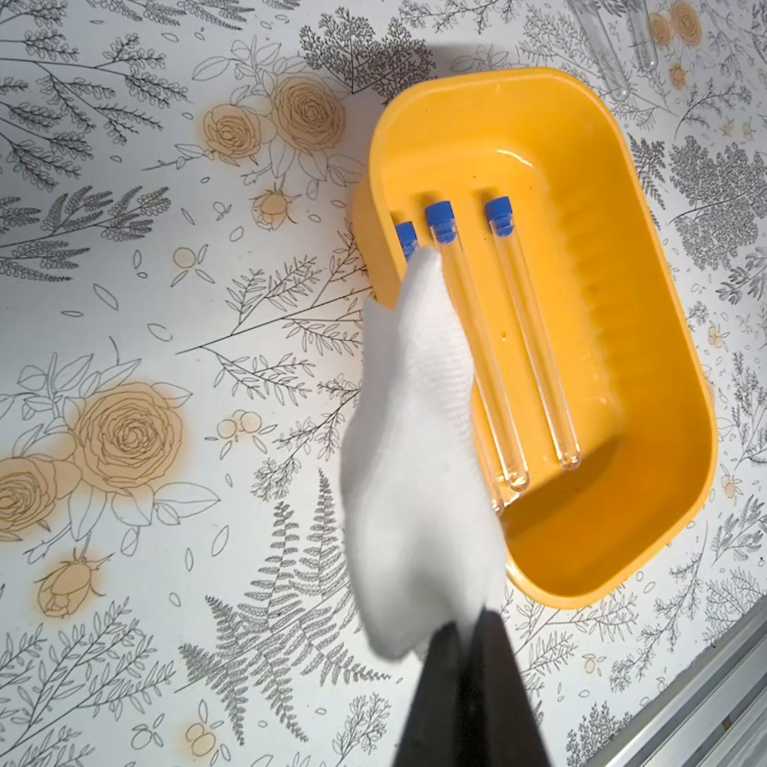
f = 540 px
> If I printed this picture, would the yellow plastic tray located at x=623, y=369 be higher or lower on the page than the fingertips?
Higher
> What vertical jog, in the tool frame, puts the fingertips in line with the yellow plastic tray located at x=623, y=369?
9.1 centimeters down
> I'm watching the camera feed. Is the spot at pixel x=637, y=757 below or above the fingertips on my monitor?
Below
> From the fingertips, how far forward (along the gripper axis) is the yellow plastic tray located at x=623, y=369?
Approx. 23.9 centimeters
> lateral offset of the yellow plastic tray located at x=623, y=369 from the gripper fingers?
10.6 centimeters to the right
